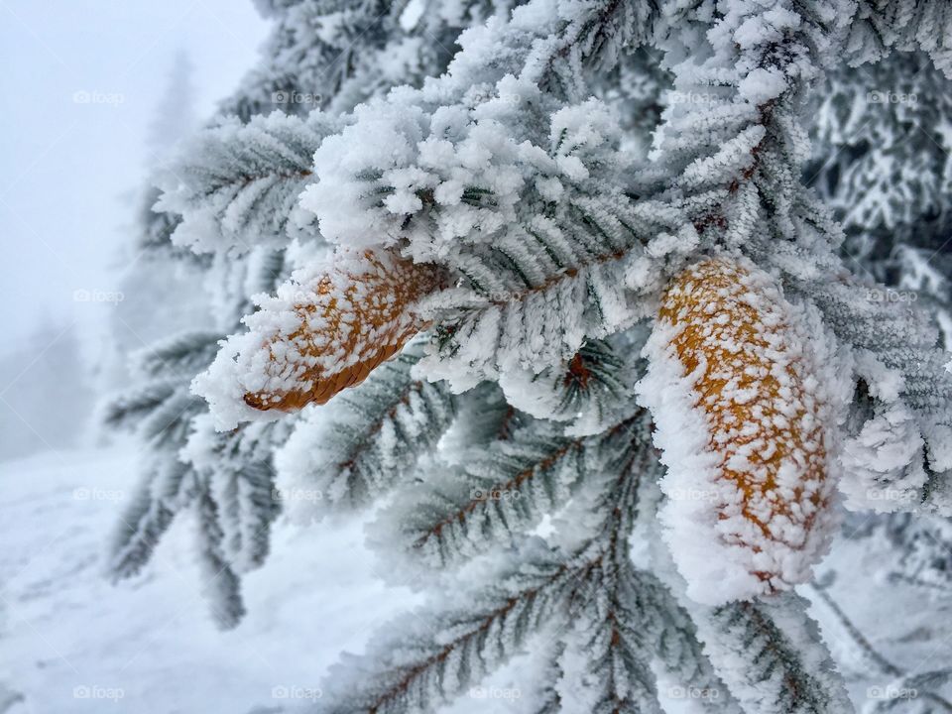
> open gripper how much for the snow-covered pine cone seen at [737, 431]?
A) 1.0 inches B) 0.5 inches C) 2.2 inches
C
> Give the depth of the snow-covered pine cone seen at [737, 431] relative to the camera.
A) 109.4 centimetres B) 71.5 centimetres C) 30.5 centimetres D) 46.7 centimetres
C
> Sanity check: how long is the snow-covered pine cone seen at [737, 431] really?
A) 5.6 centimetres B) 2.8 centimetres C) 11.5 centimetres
C
